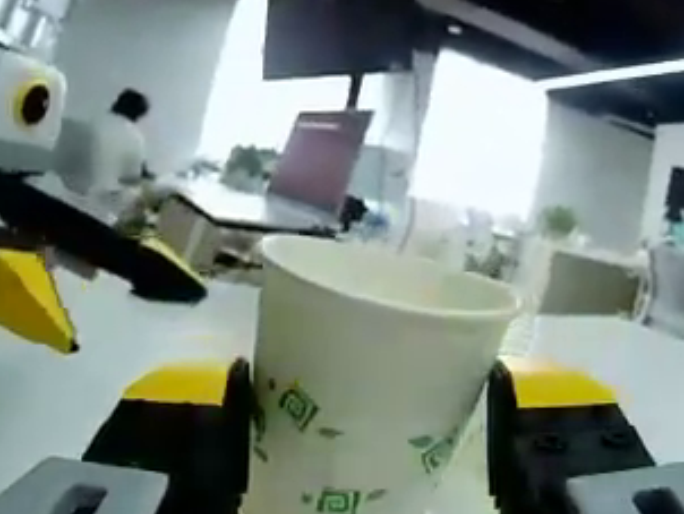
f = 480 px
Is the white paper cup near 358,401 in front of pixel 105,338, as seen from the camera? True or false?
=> True.
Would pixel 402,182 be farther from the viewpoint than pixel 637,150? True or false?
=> False.
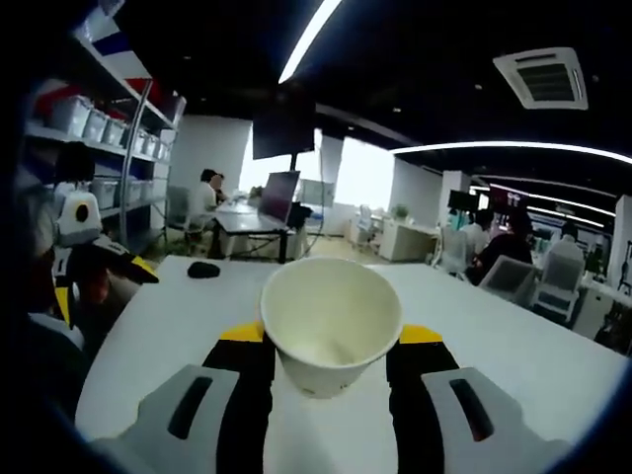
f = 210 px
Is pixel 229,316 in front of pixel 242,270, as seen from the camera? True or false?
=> True.
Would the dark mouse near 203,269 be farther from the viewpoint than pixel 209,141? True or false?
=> False.
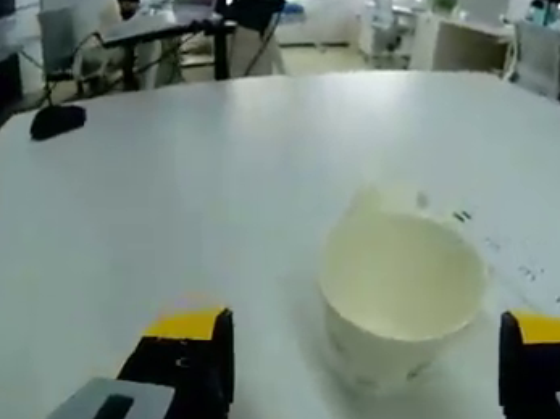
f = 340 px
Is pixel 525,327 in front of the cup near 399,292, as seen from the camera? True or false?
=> True.
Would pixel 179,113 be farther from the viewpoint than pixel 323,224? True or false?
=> True.
